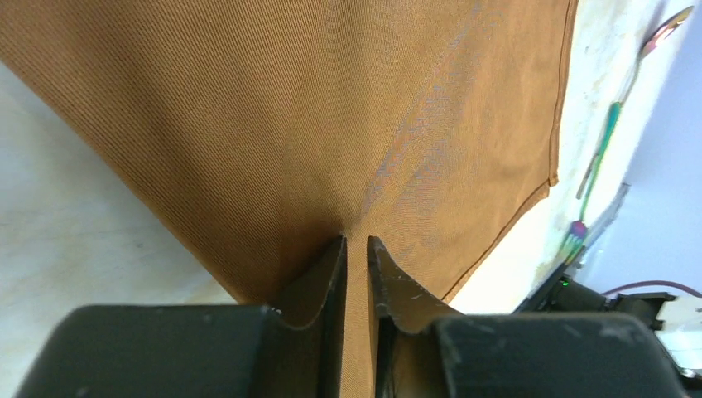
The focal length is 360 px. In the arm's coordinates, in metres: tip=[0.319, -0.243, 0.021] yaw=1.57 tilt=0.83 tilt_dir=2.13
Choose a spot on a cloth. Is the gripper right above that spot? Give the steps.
Cloth: at (295, 120)
Where the gripper would land: (351, 242)
Gap right in the picture ≈ -0.026 m
Gap up in the picture ≈ 0.057 m
Picture right, in the arm's axes = (cos(yaw), sin(yaw)) = (cos(1.57), sin(1.57)) = (0.001, 1.000)
Picture up, in the arm's axes = (-sin(yaw), cos(yaw)) = (-1.000, 0.001)
Move = gap right × picture right + gap up × picture up = -0.026 × (0.001, 1.000) + 0.057 × (-1.000, 0.001) = (-0.057, -0.026) m
New position = tip + move = (0.319, -0.243) + (-0.057, -0.026) = (0.262, -0.269) m
Distance to move = √((-0.057)² + (-0.026)²) = 0.063 m
Lined up (within 0.02 m)? 0.063 ≥ 0.02, so no
